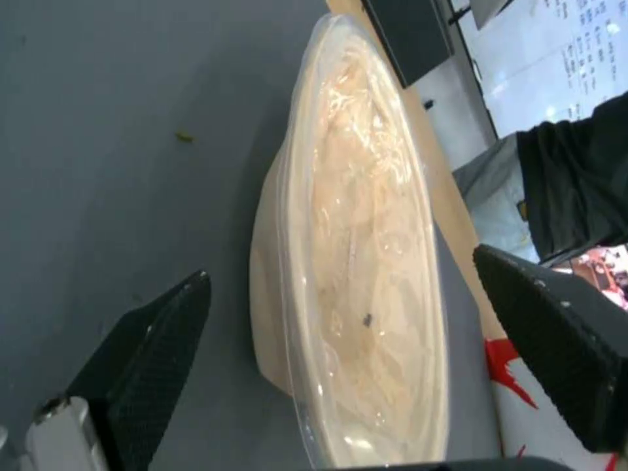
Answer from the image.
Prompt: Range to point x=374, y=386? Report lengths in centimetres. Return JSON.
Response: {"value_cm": 17.2}

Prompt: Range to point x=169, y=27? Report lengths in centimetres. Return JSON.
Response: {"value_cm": 16.1}

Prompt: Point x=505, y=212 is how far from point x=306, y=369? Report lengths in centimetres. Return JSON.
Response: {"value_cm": 118.1}

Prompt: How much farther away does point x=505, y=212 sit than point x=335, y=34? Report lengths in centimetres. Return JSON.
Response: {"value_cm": 91.1}

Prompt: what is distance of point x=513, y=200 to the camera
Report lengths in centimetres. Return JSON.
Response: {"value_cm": 105.4}

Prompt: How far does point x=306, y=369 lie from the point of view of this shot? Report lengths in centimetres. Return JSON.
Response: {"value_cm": 8.9}

